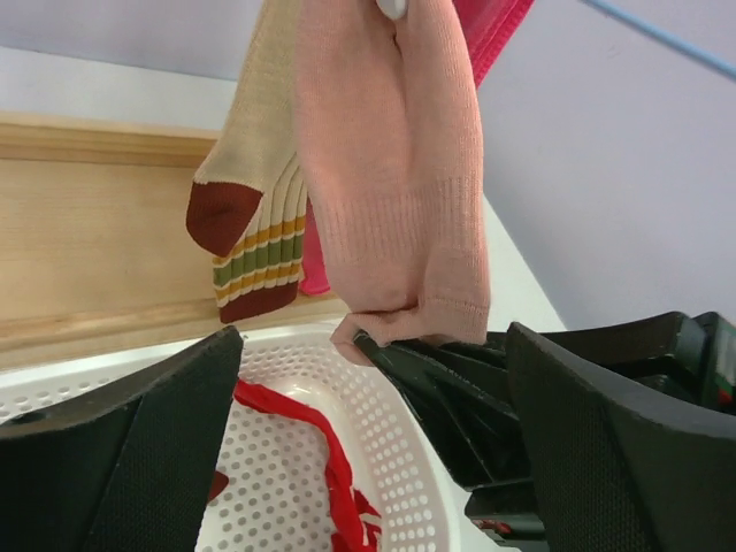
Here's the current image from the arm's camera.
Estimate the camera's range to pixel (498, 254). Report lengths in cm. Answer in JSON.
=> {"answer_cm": 72.0}
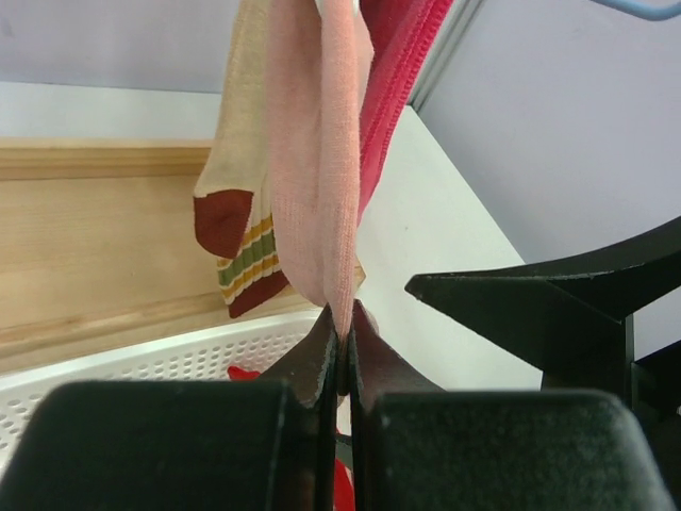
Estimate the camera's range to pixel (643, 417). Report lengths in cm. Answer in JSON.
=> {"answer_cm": 14.2}
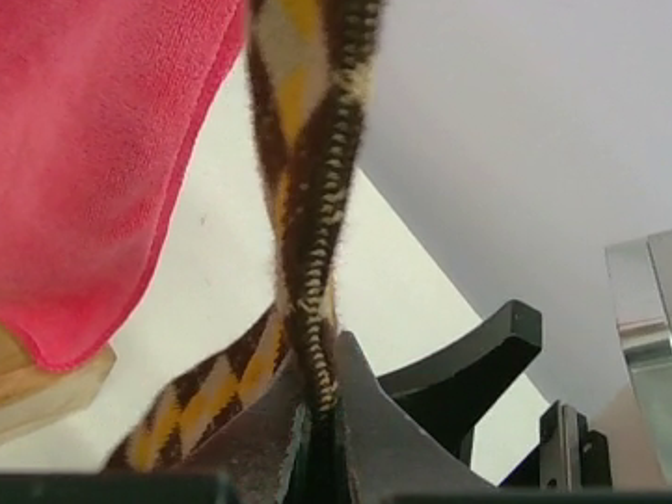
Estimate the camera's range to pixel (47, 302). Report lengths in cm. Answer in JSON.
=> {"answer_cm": 34.1}
